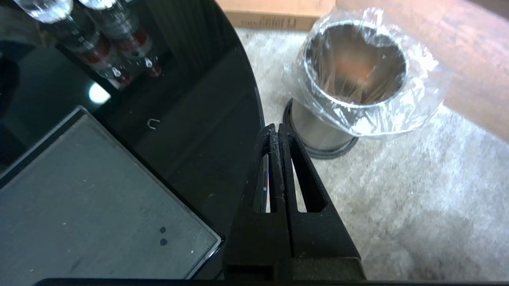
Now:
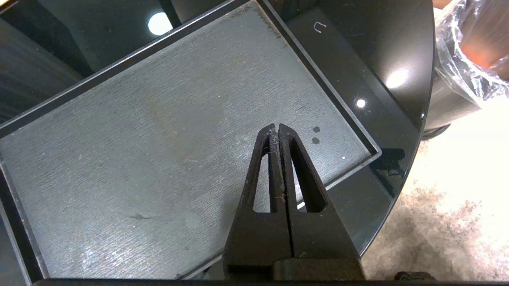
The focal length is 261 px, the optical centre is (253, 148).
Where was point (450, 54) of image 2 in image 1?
[310, 92]
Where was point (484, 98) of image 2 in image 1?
[350, 124]
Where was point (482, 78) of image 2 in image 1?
[341, 107]
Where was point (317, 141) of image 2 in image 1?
[165, 242]
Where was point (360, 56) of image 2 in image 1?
[195, 141]
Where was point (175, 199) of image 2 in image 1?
out of view
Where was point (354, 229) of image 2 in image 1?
out of view
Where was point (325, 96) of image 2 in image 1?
[166, 193]
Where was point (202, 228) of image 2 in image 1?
out of view
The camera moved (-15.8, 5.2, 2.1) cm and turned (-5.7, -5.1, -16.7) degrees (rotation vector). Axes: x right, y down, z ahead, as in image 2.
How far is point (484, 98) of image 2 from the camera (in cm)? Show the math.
In image 1: (350, 124)
Lens distortion: too large to triangulate
Depth ≈ 42.3 cm
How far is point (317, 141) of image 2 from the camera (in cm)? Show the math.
In image 1: (165, 242)
Lens distortion: small
Corrected for the turn = (165, 242) rotated by (5.7, 5.1, 16.7) degrees = (174, 188)
Disparity in x = 174 - 317 = -143 px
Pixels from centre = 174 - 253 = -79 px
Depth = (focal length * move right - pixels from centre * move ahead) / disparity = (261 * (-15.8) - (-79) * 2.1) / (-143) = (-4123.8 - (-165.9)) / (-143) = -3957.9 / (-143) = 27.7 cm
